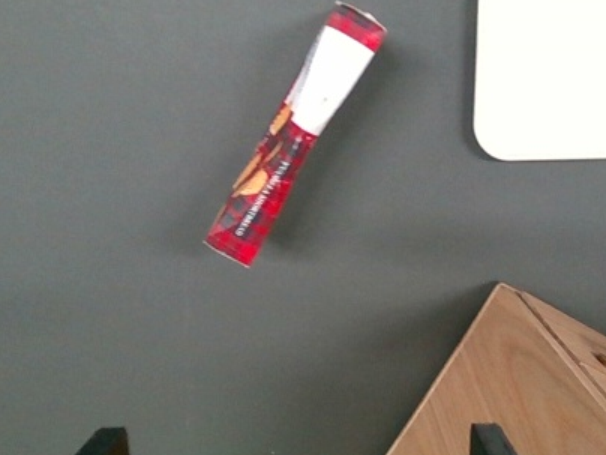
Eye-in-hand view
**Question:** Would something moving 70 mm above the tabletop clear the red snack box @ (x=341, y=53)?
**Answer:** no

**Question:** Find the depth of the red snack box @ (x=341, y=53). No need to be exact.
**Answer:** 416 mm

